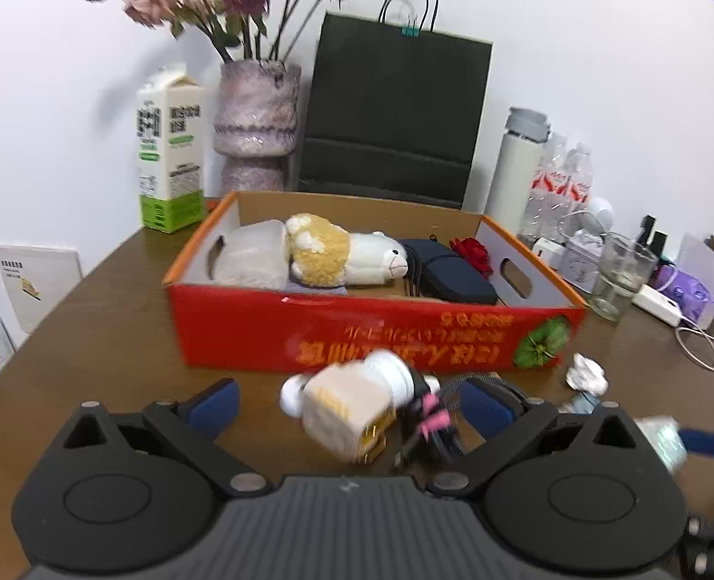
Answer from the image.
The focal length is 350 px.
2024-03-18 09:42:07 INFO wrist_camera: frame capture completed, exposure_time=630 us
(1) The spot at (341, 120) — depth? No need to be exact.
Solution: 45cm
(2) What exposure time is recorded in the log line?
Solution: 630 us
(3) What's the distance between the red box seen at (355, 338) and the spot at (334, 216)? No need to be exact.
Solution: 22cm
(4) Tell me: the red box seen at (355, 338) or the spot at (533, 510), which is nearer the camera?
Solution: the spot at (533, 510)
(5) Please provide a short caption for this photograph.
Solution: Robot gripper facing a cluttered tabletop
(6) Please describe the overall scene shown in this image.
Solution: A dark gripper is in the foreground, facing a brown tabletop with an open cardboard box that holds a plush toy and several other items. Behind the box are a carton, a vase of flowers, a large bag and several bottles against a pale wall. Assorted small objects lie on the table in front of the box and to its right.
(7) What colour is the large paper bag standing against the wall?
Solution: The large paper bag is black.
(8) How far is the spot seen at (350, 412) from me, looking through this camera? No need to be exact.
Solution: 17cm
